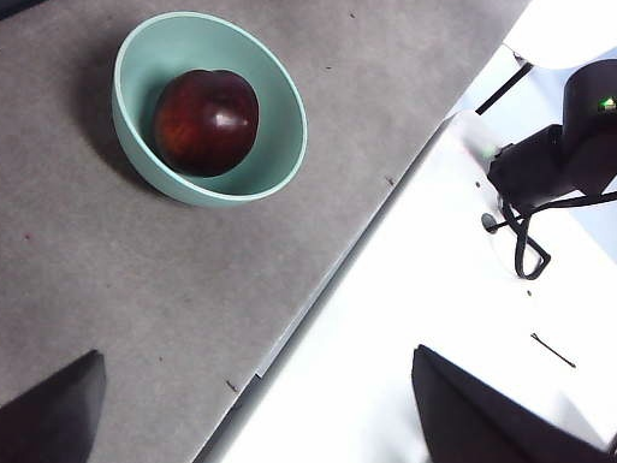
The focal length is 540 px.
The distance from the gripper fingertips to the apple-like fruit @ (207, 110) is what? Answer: 0.209 metres
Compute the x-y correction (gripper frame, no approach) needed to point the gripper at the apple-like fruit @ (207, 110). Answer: left 0.031 metres; up 0.028 metres
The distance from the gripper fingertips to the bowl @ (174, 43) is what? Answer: 0.264 metres
